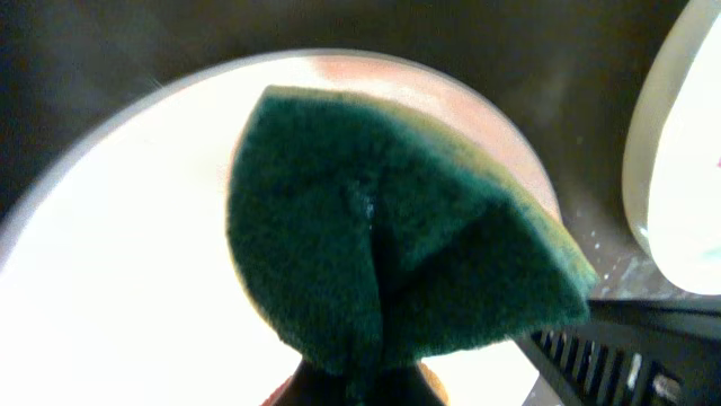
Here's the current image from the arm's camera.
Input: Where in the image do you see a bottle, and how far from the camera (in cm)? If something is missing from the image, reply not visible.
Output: not visible
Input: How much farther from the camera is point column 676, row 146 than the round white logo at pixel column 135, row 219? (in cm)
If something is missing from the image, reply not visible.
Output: not visible
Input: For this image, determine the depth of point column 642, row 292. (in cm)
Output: 20.1 cm
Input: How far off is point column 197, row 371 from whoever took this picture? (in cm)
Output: 13.0 cm
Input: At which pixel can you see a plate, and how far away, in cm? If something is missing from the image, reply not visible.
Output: column 124, row 271, 11.2 cm
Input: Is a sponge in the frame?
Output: yes
